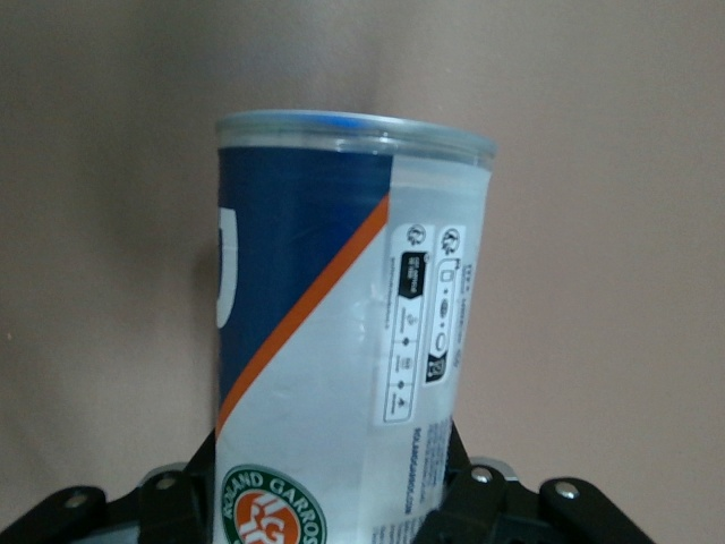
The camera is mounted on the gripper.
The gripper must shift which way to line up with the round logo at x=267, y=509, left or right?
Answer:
The round logo at x=267, y=509? left.
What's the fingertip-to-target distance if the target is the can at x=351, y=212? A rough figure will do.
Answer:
The fingertips are 4 in from the can at x=351, y=212.
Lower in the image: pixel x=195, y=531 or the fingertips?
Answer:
In the image, pixel x=195, y=531 appears lower than the fingertips.
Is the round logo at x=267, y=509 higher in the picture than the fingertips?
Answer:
No.
